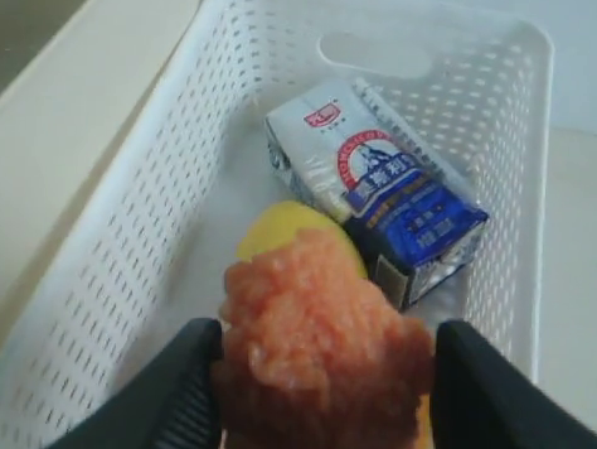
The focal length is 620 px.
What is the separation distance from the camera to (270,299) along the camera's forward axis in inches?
4.17

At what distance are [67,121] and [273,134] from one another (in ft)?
0.367

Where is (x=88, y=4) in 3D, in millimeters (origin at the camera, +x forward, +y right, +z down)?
(181, -61, -64)

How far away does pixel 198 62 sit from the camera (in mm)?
258

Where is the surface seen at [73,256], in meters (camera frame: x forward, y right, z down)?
(0.201, -0.071, 0.010)

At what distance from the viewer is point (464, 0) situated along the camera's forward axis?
28.4 cm

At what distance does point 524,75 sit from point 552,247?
0.089m

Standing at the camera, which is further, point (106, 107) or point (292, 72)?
point (292, 72)

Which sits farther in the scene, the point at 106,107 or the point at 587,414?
the point at 587,414

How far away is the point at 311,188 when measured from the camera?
27.1 cm

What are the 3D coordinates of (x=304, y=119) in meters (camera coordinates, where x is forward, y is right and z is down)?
(0.278, 0.003, -0.048)

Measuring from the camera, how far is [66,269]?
19.9 cm

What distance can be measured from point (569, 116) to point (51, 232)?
0.871ft

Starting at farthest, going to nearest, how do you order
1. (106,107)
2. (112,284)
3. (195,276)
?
(195,276)
(112,284)
(106,107)

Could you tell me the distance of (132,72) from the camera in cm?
22.2

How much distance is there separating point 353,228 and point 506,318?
0.078 metres

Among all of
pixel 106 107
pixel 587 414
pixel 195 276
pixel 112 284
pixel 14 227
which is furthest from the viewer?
pixel 195 276

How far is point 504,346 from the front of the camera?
19.4cm

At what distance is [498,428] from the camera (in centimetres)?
8.0

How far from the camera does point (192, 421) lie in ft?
0.303

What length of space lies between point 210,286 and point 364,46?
5.20 inches

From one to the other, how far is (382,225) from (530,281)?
0.236 feet

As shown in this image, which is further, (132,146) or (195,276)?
(195,276)
